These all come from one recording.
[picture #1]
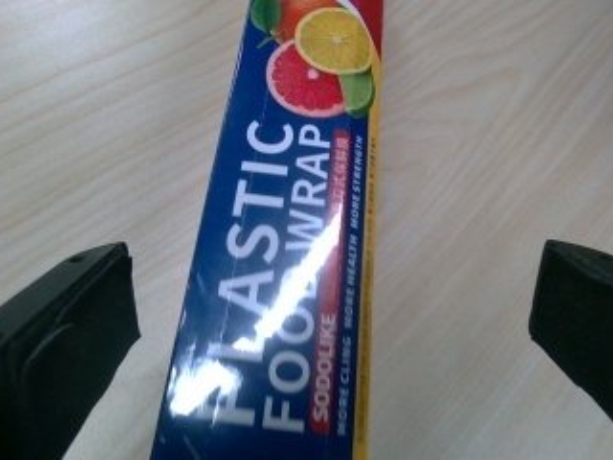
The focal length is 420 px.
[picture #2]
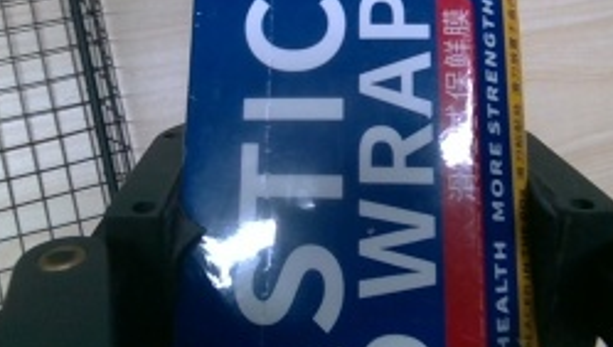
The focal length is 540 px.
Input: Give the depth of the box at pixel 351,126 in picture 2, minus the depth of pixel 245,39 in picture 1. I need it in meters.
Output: -0.064
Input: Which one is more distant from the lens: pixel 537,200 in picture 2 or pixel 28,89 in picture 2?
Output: pixel 28,89 in picture 2
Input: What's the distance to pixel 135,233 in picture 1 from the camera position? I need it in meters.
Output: 0.160
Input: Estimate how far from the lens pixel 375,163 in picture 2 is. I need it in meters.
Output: 0.075
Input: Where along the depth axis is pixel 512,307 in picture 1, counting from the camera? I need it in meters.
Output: 0.180
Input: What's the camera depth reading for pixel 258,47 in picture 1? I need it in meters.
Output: 0.138
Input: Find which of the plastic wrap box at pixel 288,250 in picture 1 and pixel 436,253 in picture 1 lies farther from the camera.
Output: pixel 436,253 in picture 1
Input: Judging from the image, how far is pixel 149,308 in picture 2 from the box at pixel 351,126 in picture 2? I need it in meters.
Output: 0.037
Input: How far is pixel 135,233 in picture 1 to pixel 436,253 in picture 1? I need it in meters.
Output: 0.125
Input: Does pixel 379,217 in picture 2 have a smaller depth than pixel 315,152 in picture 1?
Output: Yes
